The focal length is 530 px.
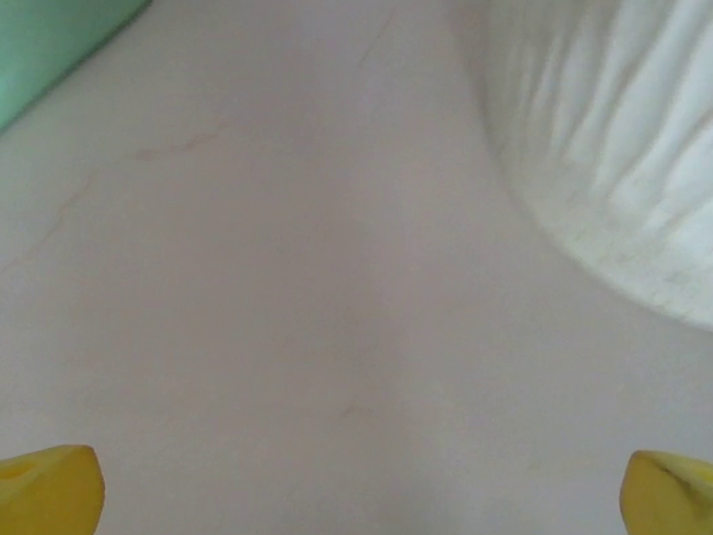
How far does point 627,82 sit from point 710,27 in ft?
0.088

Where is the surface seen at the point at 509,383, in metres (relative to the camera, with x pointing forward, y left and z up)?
(0.195, -0.057, -0.043)

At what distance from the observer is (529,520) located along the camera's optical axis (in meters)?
0.174

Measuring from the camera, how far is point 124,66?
0.952 feet

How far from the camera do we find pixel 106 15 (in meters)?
0.286

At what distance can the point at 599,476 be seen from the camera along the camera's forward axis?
0.178m

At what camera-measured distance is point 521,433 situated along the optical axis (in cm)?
18.7

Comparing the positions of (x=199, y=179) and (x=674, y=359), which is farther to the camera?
(x=199, y=179)

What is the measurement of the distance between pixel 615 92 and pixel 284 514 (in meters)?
0.169

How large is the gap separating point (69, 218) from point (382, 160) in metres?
0.151

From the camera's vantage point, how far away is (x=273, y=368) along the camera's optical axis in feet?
0.681

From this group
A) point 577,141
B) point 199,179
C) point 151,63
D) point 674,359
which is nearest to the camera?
point 577,141

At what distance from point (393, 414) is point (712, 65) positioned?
0.465 feet

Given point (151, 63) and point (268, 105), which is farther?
point (151, 63)

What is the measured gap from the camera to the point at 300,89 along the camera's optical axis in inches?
10.54

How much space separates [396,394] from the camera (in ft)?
0.649

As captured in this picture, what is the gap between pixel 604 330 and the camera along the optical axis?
7.83 inches

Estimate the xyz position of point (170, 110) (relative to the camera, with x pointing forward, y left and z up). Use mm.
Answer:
(272, 95, 80)

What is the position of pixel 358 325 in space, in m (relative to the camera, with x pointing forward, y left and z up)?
(0.211, -0.001, -0.023)

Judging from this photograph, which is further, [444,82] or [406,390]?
[444,82]

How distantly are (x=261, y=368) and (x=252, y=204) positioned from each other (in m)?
0.077

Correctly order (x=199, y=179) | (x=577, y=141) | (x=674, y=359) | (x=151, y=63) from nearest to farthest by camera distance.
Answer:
(x=577, y=141), (x=674, y=359), (x=199, y=179), (x=151, y=63)

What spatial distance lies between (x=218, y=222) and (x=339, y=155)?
64 millimetres
